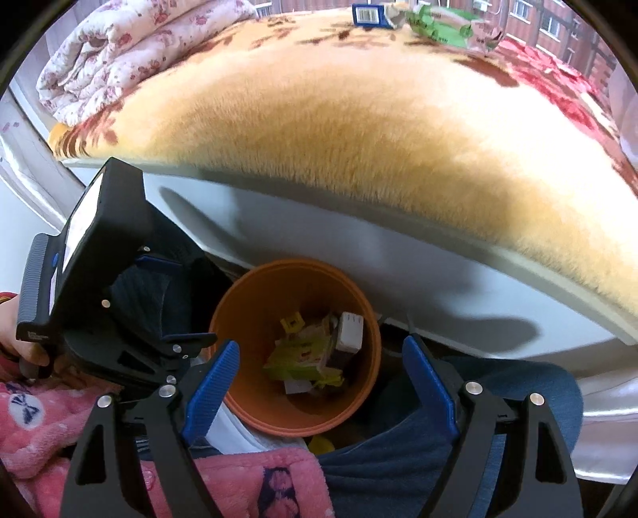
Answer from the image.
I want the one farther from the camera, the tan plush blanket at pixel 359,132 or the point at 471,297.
The point at 471,297

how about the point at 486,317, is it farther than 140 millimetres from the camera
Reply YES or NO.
YES

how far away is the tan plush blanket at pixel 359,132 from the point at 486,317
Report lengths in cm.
About 29 centimetres

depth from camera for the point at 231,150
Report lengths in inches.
About 6 inches

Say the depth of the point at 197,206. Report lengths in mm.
About 345 millimetres

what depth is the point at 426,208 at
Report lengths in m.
About 0.12 metres

